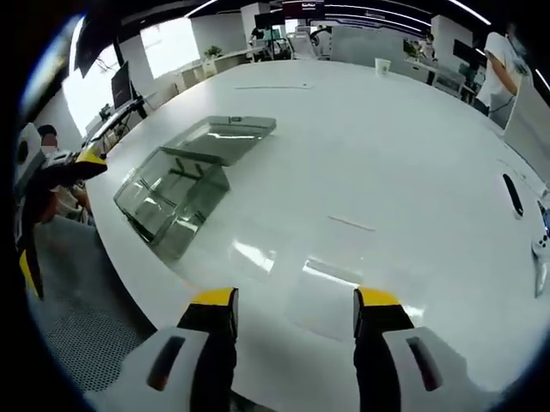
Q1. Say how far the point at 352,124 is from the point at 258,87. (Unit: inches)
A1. Estimated: 14.6 in.

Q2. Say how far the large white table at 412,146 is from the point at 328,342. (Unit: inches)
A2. Estimated: 12.0 in.

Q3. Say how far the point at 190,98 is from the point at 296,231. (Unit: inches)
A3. Estimated: 29.1 in.

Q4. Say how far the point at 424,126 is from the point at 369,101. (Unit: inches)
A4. Estimated: 5.7 in.

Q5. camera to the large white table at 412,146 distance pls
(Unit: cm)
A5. Depth: 24.0 cm.

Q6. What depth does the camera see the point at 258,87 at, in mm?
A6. 475 mm or so.

